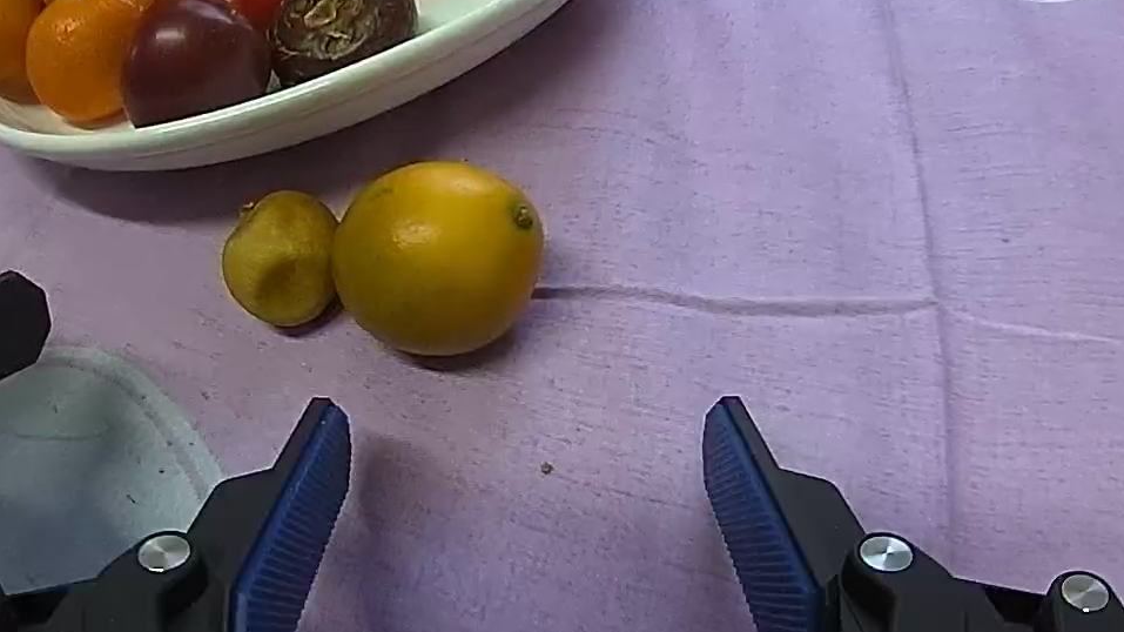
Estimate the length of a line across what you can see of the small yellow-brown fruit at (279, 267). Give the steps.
Real size: about 3.0 cm
Edge pixels: (279, 190), (279, 329)
Apparent size = 329 - 190 = 139 px
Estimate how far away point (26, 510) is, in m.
0.127
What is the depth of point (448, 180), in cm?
13.1
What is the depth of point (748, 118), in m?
0.177
